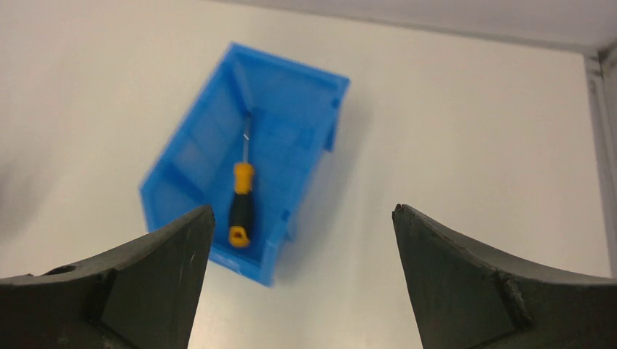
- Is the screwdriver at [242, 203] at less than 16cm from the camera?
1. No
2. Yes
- 1.
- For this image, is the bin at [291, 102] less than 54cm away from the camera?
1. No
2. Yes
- 2.
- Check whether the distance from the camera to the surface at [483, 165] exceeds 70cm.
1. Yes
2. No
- 2.
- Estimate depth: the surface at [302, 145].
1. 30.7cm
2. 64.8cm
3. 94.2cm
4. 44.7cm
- 4.
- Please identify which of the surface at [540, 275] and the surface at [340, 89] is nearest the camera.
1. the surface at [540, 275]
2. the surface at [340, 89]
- 1.
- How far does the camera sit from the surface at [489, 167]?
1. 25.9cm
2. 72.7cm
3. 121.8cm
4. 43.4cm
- 4.
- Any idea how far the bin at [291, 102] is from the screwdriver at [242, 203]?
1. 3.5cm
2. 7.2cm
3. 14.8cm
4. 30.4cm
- 3.
